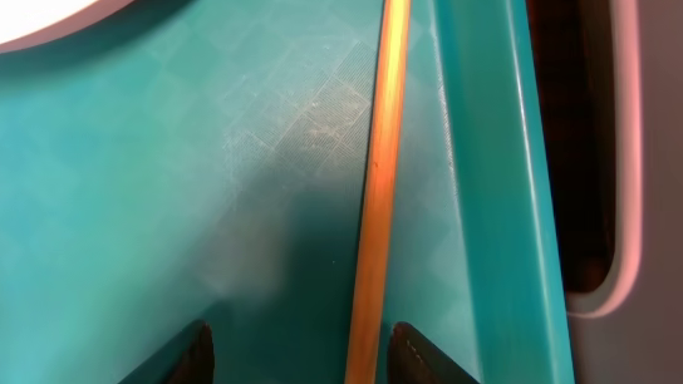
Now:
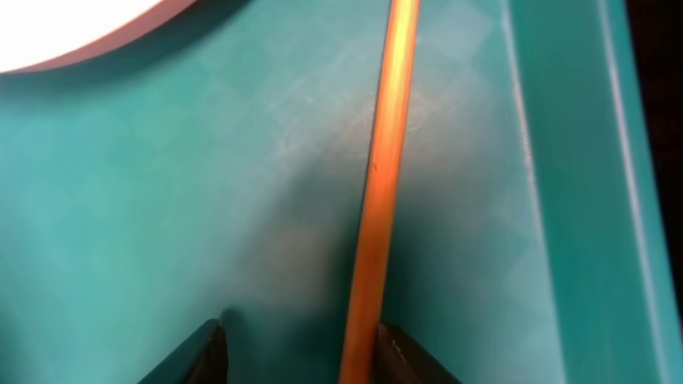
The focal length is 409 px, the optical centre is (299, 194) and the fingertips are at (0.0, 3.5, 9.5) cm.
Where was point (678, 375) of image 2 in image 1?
[562, 337]
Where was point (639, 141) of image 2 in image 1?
[538, 147]
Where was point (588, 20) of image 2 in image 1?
[499, 35]
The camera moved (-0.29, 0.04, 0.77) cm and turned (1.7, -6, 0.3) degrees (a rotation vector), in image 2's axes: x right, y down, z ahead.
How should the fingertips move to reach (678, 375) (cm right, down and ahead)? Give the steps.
In image 1: (562, 337)
Lens distortion: small
Corrected for the turn = (562, 337) rotated by (-1.7, 6, -0.3) degrees = (632, 361)
Disparity in x = 632 − 678 = -46 px
Pixels from centre = 632 − 299 = 333 px
Depth = (focal length × move right − pixels from centre × move ahead) / disparity = (409 × (-0.29) − 333 × 0.77) / (-46) = (-118.61 − 256.41) / (-46) = -375.02 / (-46) = 8.2 cm
Right of the camera = (x − centre x) × depth / focal length = (678 − 299) × 8.2 / 409 = 7.6 cm
Down from the camera = (y − centre y) × depth / focal length = (375 − 194) × 8.2 / 409 = 3.6 cm
Offset = (right, down, depth) − fingertips = (7.6, 3.6, 8.2) − (0.0, 3.5, 9.5) = (7.6, 0.1, -1.3) cm
Between the fingers? no
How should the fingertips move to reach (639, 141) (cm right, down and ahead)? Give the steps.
In image 1: (538, 147)
Lens distortion: small
Corrected for the turn = (538, 147) rotated by (-1.7, 6, -0.3) degrees = (598, 155)
Disparity in x = 598 − 639 = -41 px
Pixels from centre = 598 − 299 = 299 px
Depth = (focal length × move right − pixels from centre × move ahead) / disparity = (409 × (-0.29) − 299 × 0.77) / (-41) = (-118.61 − 230.23) / (-41) = -348.84 / (-41) = 8.5 cm
Right of the camera = (x − centre x) × depth / focal length = (639 − 299) × 8.5 / 409 = 7.1 cm
Down from the camera = (y − centre y) × depth / focal length = (141 − 194) × 8.5 / 409 = -1.1 cm
Offset = (right, down, depth) − fingertips = (7.1, -1.1, 8.5) − (0.0, 3.5, 9.5) = (7.1, -4.6, -1.0) cm
Between the fingers? no
